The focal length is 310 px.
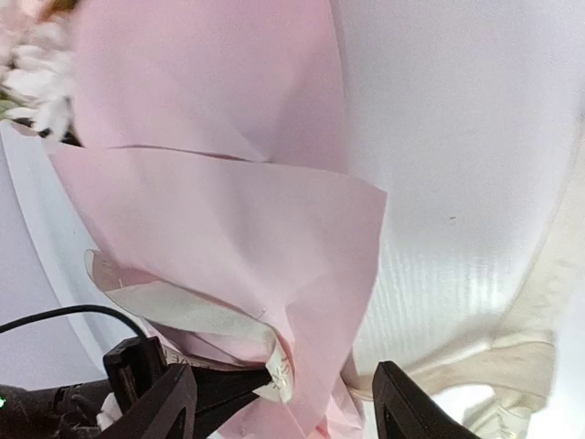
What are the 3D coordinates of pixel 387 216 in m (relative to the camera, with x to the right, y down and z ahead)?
(0.045, -0.002, 0.135)

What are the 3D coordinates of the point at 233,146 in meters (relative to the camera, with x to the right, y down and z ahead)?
(-0.028, -0.039, 0.161)

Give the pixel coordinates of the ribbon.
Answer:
(184, 310)

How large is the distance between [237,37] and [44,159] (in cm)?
36.7

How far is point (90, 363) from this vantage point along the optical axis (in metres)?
0.600

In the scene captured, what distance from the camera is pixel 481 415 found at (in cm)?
14.2

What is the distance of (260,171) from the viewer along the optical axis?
0.524 feet

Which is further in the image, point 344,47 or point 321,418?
point 321,418

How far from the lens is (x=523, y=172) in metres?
0.098

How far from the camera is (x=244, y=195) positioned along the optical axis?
0.555ft

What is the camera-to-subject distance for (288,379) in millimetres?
195

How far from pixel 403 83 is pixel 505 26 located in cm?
4.9

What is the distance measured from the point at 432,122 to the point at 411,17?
4.3 centimetres

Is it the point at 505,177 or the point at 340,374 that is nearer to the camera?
the point at 505,177

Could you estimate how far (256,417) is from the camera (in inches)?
8.92

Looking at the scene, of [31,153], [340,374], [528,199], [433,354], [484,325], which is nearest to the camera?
[528,199]

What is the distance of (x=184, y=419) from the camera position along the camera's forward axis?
82mm

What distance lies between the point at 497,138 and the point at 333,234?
8.7 centimetres
